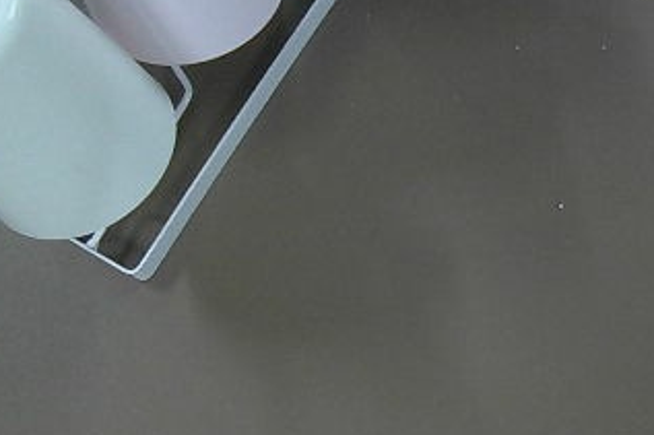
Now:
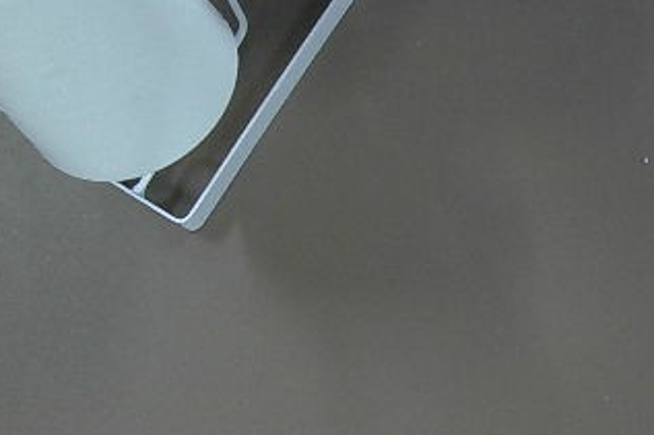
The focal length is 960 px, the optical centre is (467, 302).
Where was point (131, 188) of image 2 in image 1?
[85, 243]
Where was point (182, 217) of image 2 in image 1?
[133, 268]
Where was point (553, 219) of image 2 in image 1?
[478, 263]
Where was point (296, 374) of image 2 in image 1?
[241, 412]
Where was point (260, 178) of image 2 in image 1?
[207, 230]
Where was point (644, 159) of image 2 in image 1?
[560, 206]
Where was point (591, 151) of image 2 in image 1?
[511, 199]
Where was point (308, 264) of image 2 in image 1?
[252, 310]
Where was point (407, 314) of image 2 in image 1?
[344, 353]
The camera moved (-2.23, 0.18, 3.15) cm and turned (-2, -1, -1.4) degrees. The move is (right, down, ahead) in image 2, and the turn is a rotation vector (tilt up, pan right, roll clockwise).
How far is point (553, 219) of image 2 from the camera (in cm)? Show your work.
In image 1: (478, 263)
Lens distortion: small
Without the rotation = (478, 263) rotated by (2, 1, 1.4) degrees = (496, 230)
Disparity in x = 496 − 553 = -57 px
Pixels from centre = 496 − 467 = 29 px
Depth = (focal length × move right − pixels from centre × move ahead) / disparity = (960 × (-2.23) − 29 × 3.15) / (-57) = (-2140.8 − 91.35) / (-57) = -2232.15 / (-57) = 39.2 cm
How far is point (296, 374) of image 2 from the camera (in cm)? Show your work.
In image 1: (241, 412)
Lens distortion: small
Without the rotation = (241, 412) rotated by (2, 1, 1.4) degrees = (257, 373)
Disparity in x = 257 − 296 = -39 px
Pixels from centre = 257 − 467 = -210 px
Depth = (focal length × move right − pixels from centre × move ahead) / disparity = (960 × (-2.23) − (-210) × 3.15) / (-39) = (-2140.8 − (-661.5)) / (-39) = -1479.3 / (-39) = 37.9 cm
